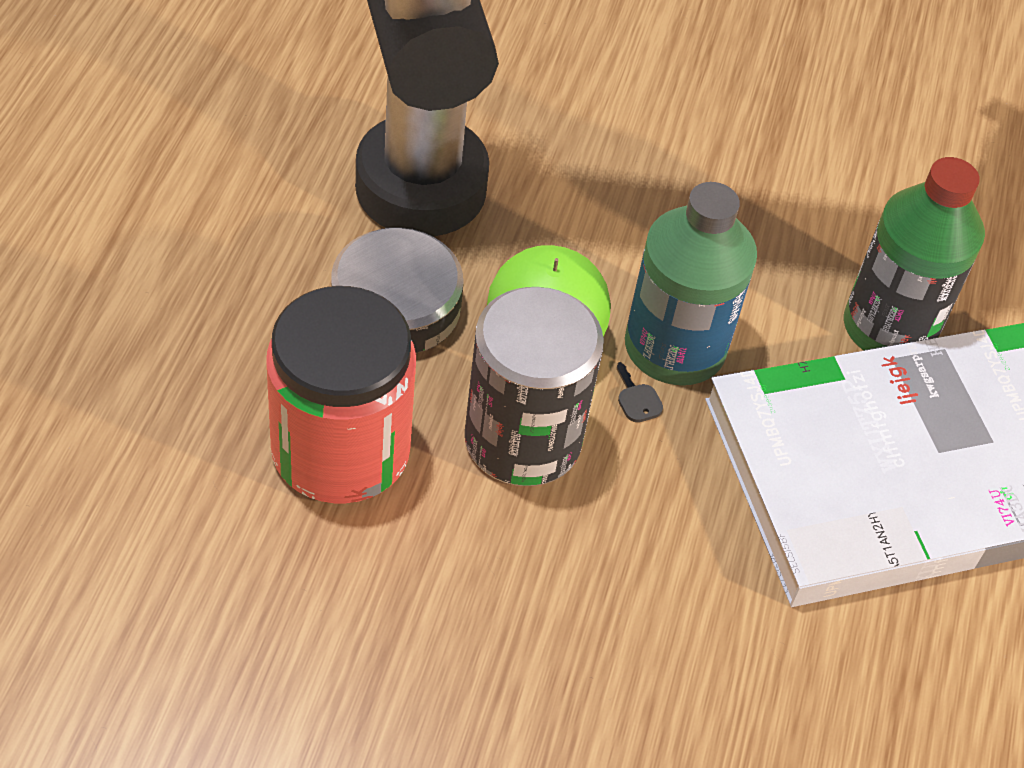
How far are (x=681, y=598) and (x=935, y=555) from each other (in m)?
0.154

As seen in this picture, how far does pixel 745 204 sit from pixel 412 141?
0.821 ft

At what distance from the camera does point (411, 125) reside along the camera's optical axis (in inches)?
42.74

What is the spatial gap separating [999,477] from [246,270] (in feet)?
1.644

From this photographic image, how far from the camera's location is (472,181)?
1134 millimetres

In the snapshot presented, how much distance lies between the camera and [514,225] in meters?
1.161

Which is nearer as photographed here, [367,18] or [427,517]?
[427,517]

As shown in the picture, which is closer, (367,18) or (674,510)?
(674,510)

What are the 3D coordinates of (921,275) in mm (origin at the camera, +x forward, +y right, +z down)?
(1048, 255, -67)

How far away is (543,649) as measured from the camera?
3.182ft

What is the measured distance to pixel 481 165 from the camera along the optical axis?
1143 millimetres

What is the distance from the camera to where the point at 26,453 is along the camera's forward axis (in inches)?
40.07

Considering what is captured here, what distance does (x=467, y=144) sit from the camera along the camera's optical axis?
1154mm

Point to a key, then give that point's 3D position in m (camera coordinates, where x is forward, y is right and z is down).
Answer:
(638, 398), at (1.078, 0.081, 0.009)

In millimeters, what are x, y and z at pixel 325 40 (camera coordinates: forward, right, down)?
(1253, -139, -256)

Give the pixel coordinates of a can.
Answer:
(531,385)

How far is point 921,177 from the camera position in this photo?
48.12 inches

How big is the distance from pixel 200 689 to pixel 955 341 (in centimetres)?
53.0

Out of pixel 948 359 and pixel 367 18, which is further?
pixel 367 18
